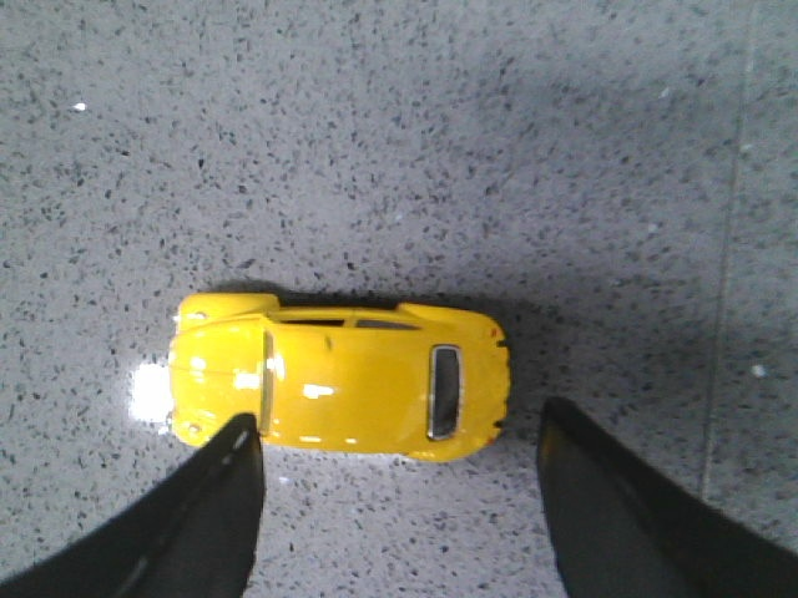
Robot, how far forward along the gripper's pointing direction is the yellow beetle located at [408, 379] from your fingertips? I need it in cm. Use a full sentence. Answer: Along the gripper's pointing direction, the yellow beetle located at [408, 379] lies ahead of the fingertips by 5.1 centimetres.
